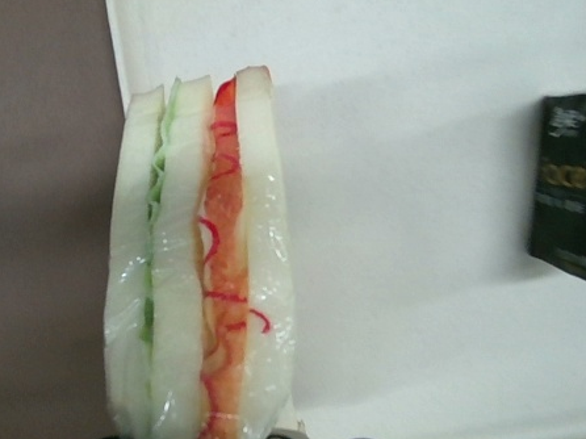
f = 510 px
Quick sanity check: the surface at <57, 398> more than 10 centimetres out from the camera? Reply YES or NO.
YES.

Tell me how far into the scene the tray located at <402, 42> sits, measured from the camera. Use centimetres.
Roughly 22.6 centimetres.

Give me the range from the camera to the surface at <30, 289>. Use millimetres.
Roughly 227 millimetres.

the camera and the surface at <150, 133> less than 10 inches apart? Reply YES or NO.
YES.

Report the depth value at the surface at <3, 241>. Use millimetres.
Roughly 222 millimetres.

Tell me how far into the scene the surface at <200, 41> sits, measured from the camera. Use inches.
Roughly 8.5 inches.

